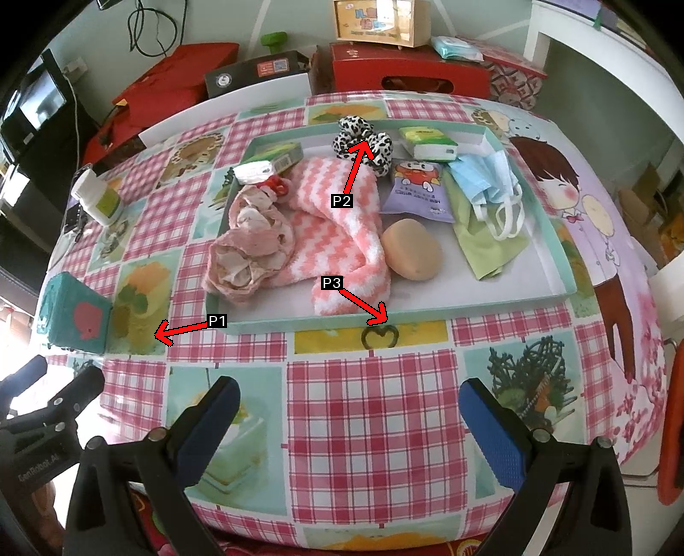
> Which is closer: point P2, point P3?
point P3
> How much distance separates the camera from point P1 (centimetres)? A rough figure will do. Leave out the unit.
21
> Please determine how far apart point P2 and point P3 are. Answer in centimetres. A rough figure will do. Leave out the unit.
18
